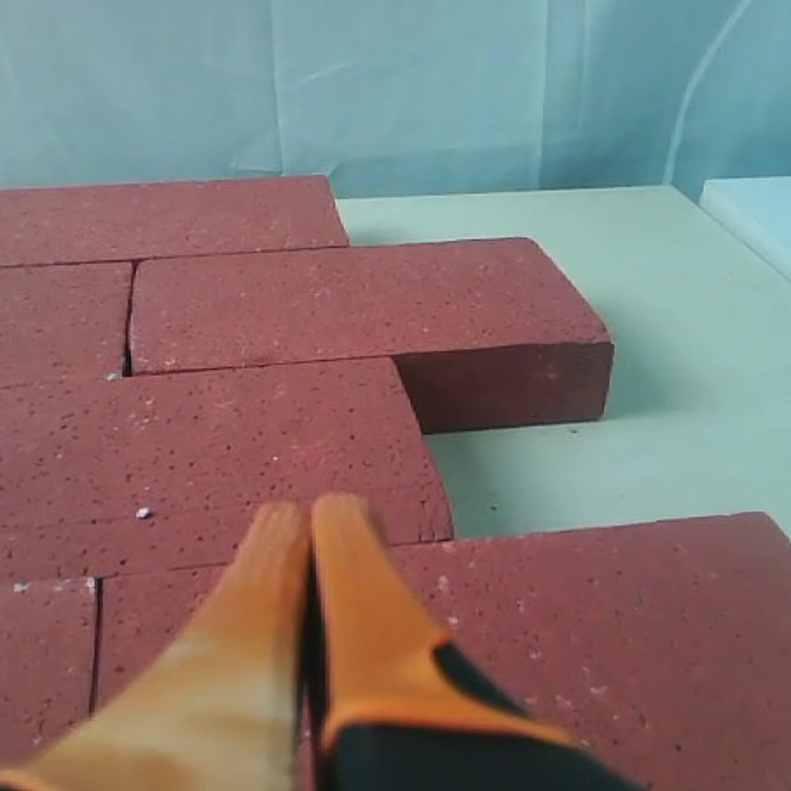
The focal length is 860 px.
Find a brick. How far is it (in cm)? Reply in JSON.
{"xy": [498, 344], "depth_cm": 41.0}
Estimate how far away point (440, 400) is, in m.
0.421
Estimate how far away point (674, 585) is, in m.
0.282
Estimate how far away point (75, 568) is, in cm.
29.2
